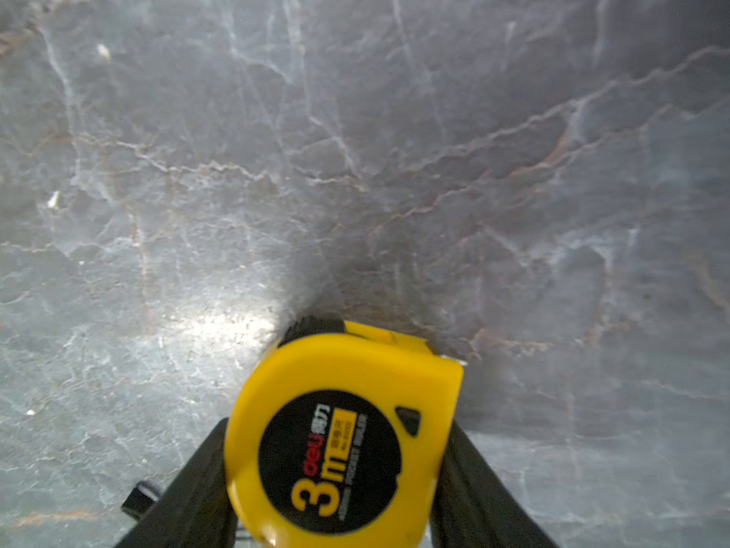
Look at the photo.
The spot at (243, 180) has a depth from the camera of 84 mm.
The distance between the lens and the spot at (628, 102) is 75 mm.
As far as I can tell, the spot at (522, 71) is 73 mm from the camera.
The spot at (512, 446) has a depth from the camera of 107 mm.
For the spot at (339, 434) versus the spot at (628, 399), the deeper object is the spot at (628, 399).
The camera depth at the spot at (12, 258) is 95 mm.
